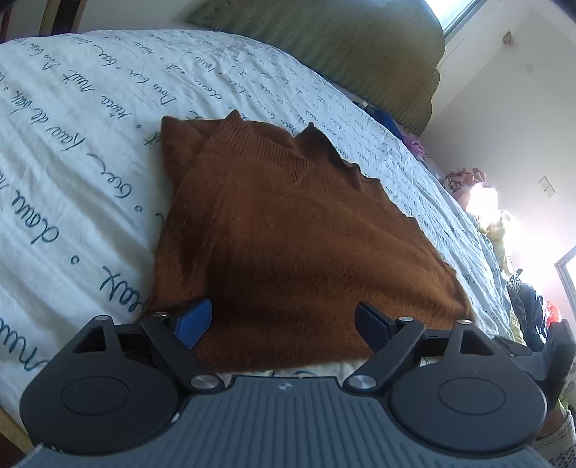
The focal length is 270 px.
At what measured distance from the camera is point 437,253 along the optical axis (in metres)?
0.417

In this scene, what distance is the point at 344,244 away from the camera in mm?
234

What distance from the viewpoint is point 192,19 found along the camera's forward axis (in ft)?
2.236

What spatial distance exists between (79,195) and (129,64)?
0.713ft

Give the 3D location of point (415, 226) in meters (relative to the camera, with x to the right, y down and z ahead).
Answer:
(0.219, -0.025, 0.409)

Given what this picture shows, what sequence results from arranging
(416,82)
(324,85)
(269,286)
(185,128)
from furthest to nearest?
(416,82) → (324,85) → (185,128) → (269,286)

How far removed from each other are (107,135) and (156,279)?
0.134m

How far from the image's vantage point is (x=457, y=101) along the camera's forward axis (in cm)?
185.6

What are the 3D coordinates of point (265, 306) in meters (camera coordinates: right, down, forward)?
(-0.011, 0.039, 0.155)

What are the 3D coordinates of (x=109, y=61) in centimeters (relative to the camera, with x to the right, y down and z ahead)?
(-20.4, -21.0, 21.0)

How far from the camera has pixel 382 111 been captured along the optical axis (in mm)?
1116

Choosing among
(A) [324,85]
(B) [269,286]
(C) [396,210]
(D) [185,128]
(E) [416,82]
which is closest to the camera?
(B) [269,286]

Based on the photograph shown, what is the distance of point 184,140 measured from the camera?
0.188m

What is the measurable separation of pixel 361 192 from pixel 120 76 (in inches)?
13.47

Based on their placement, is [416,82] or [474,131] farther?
[474,131]

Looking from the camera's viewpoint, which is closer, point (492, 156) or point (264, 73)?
point (264, 73)

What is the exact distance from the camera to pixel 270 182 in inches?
8.97

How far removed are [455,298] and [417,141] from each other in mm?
1084

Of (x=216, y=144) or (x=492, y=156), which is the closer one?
(x=216, y=144)

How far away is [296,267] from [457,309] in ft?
0.902

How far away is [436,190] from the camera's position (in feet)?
2.379

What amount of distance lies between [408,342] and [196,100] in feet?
0.990

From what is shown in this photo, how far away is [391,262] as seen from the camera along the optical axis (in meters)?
0.268
